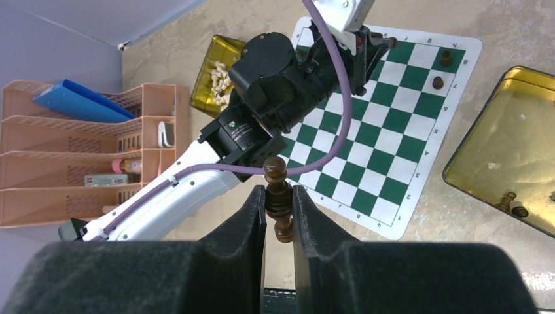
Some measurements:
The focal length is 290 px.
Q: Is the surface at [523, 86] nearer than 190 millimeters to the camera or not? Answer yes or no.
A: no
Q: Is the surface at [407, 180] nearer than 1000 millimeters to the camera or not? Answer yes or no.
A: yes
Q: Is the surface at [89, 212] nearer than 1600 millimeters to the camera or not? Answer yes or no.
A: yes
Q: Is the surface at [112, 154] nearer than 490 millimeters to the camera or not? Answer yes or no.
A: no
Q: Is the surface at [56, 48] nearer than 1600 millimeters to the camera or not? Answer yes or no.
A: yes
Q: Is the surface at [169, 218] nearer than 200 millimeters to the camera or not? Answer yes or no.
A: no
